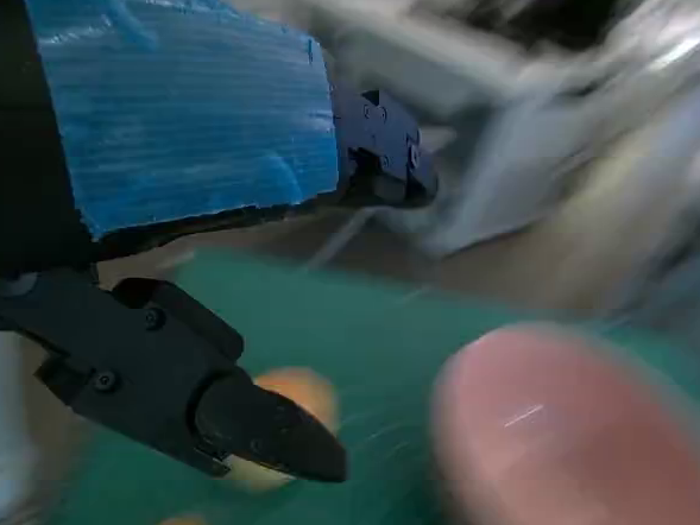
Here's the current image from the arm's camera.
Query: The surface at (168, 467) to the surface at (624, 517), how far?
Result: approx. 331mm
Query: I need to know which is nearer the camera, the surface at (168, 467) or the surface at (477, 522).
Result: the surface at (477, 522)
Query: The surface at (624, 517) — depth?
Result: approx. 335mm
Query: So how far away from us is the surface at (314, 493) in this picture?
Result: approx. 330mm
Query: From where this photo was taken, how far away is the surface at (422, 524)?
Result: approx. 332mm
Query: From where this photo was taken, how far away is the surface at (119, 463)?
Result: approx. 311mm
Query: For the log: distance between the surface at (477, 522) and the surface at (422, 524)?
Result: approx. 93mm
Query: Checking: how far is the surface at (674, 482) from my camera right now?
Result: approx. 325mm
